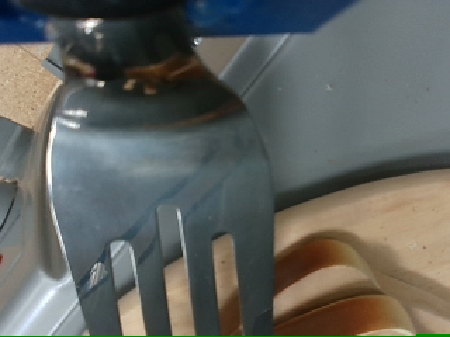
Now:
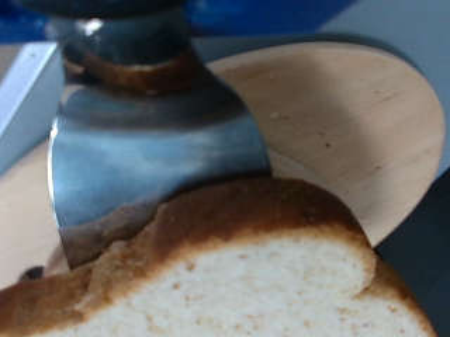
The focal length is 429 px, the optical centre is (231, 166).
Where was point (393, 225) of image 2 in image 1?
out of view
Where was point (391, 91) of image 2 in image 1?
out of view
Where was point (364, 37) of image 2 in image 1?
out of view
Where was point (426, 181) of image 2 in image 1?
out of view
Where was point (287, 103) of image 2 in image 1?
[430, 233]
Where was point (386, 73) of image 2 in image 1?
out of view
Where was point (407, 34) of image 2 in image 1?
out of view
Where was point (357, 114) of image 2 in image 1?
out of view
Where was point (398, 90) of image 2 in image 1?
out of view
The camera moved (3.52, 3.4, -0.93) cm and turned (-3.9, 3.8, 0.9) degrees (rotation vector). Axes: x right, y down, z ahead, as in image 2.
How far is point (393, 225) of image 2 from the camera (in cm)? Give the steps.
Match in image 1: out of view, so can't triangulate
Estimated depth ≈ 20.0 cm
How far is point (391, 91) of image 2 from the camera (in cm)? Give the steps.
Match in image 1: out of view, so can't triangulate
Estimated depth ≈ 16.2 cm
